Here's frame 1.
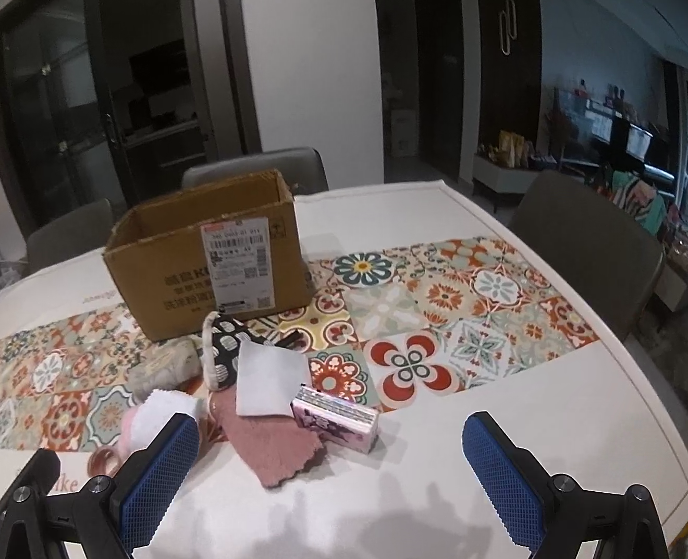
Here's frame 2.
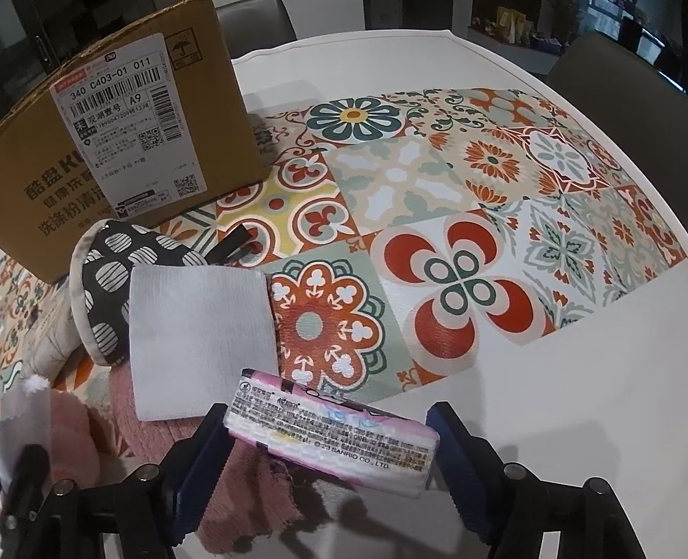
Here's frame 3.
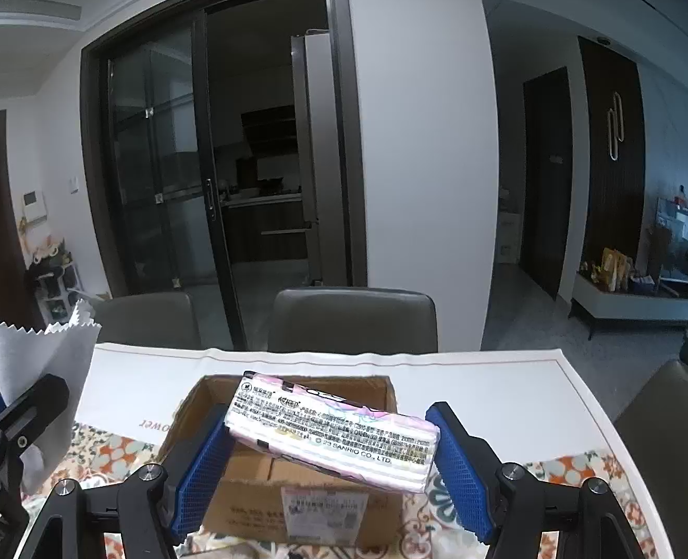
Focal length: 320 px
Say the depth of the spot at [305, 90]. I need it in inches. The spot at [305, 90] sits about 54.9 inches away.
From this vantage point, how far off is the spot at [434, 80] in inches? I'd estimate 44.1 inches.
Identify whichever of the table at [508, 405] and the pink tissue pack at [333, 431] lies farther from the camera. The table.
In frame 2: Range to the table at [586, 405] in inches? Maybe 5.3 inches.
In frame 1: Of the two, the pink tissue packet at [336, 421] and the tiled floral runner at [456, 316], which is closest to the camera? The pink tissue packet is closest.
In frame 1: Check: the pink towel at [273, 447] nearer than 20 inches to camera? Yes
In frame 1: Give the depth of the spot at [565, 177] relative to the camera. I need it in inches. 20.8 inches or so.
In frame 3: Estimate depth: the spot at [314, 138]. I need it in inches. That's 57.4 inches.
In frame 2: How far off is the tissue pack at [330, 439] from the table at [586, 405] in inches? Approximately 6.0 inches.
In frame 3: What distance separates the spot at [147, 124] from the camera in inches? Roughly 53.9 inches.
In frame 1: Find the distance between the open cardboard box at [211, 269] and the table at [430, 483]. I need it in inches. 12.5 inches or so.
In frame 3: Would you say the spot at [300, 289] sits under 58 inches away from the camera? Yes
